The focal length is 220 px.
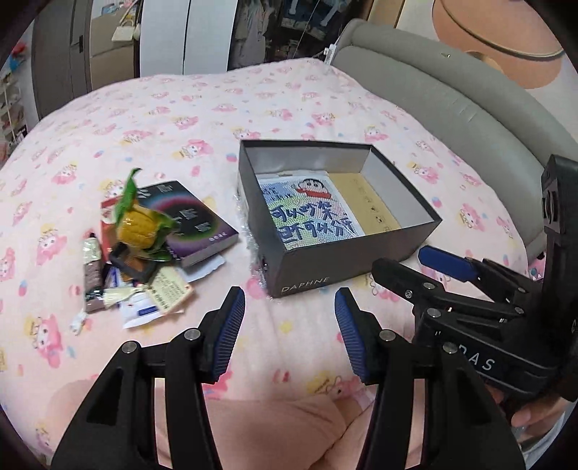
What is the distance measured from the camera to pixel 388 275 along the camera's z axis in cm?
13.2

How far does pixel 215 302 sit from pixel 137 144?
1.486 ft

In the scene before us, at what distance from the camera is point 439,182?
477mm

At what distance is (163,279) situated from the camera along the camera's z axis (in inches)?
10.11

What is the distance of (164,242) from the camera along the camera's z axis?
255 mm

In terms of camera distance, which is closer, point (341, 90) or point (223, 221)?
point (223, 221)

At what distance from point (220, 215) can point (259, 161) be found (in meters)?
0.123

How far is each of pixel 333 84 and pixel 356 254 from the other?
3.293ft

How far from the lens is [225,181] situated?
0.414m

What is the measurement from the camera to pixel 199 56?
1259mm

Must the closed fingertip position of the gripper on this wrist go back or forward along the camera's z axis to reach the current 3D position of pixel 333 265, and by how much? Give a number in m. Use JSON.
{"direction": "forward", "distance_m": 0.150}

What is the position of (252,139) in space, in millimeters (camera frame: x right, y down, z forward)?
(-61, -166, 354)

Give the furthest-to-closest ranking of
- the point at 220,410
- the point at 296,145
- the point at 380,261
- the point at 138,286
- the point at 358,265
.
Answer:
1. the point at 296,145
2. the point at 358,265
3. the point at 138,286
4. the point at 220,410
5. the point at 380,261

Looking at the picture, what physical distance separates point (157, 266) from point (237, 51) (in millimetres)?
1975

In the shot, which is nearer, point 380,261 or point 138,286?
point 380,261

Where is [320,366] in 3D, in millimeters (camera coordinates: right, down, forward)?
(44, 178, 264)

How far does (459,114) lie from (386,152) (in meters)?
0.451

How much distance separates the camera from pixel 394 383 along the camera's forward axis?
0.163 feet

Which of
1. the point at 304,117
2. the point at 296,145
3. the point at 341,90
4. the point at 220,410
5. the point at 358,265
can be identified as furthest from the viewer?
the point at 341,90

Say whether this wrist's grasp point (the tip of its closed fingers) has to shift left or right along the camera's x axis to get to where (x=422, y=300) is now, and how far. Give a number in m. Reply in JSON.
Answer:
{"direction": "right", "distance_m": 0.072}

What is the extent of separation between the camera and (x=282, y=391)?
237 mm

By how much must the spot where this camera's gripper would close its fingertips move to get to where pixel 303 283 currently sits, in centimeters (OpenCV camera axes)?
(2.2, 2.8, 16.4)

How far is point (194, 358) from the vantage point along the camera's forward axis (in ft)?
0.212

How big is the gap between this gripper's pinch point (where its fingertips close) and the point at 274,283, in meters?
0.142

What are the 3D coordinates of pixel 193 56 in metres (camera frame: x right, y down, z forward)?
(-0.771, -1.458, 1.232)

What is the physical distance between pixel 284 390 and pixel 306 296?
0.457ft

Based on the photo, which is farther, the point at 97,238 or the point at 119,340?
the point at 97,238
